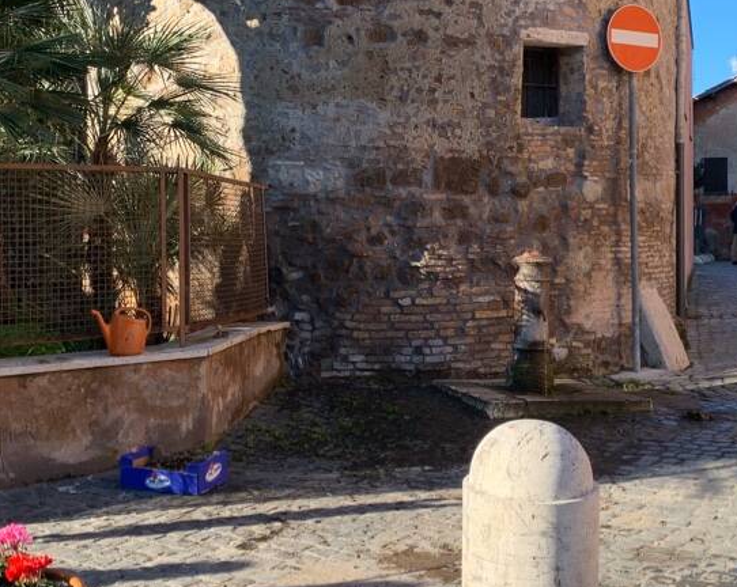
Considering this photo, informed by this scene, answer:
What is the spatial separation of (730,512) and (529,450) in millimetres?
3030

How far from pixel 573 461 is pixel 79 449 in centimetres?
438

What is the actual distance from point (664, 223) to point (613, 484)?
5.29m

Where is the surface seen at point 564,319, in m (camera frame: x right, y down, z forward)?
(1.73, 0.23, 9.75)

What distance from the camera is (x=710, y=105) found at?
3436 centimetres

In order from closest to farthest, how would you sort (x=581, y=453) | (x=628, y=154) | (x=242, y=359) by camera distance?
(x=581, y=453), (x=242, y=359), (x=628, y=154)

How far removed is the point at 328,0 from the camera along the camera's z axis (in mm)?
9301

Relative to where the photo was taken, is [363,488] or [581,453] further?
[363,488]

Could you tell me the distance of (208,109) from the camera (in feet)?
31.5

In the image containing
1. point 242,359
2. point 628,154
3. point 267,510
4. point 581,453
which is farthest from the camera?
point 628,154

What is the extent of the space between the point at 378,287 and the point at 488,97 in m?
1.87

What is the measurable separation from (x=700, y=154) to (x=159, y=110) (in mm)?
28189

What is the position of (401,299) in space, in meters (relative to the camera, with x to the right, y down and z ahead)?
(0.28, 0.05, 9.30)

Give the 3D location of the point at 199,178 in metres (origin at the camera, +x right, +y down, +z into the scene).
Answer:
(-1.12, -0.76, 7.61)

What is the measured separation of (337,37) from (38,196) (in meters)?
3.24

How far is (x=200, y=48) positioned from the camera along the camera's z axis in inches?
372

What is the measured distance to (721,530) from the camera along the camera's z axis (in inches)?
213

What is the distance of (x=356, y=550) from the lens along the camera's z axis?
525 centimetres

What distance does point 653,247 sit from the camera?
10798 mm

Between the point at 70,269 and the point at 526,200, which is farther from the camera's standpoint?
the point at 526,200

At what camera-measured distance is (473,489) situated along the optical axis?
323 cm

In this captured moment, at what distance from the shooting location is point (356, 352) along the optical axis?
9257mm

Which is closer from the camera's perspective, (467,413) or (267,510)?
(267,510)
